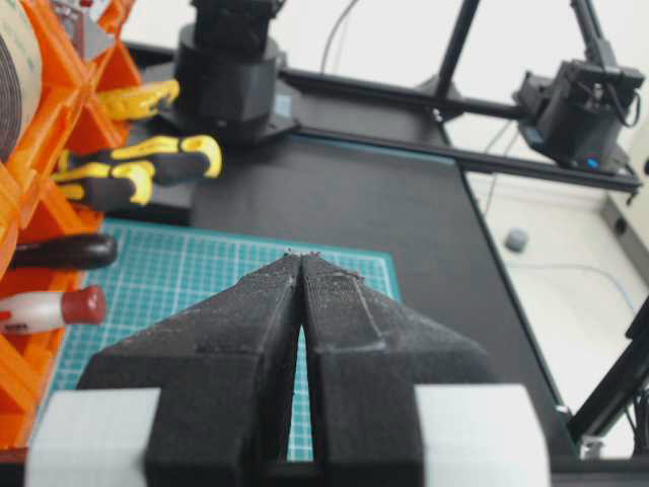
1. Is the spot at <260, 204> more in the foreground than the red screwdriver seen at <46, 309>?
no
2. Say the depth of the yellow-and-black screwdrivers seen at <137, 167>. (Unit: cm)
37.0 cm
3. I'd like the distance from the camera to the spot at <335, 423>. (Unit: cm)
6.5 cm
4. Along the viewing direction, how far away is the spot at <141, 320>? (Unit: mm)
508 mm
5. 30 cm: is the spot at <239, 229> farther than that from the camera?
yes
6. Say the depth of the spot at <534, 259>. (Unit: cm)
187.9 cm
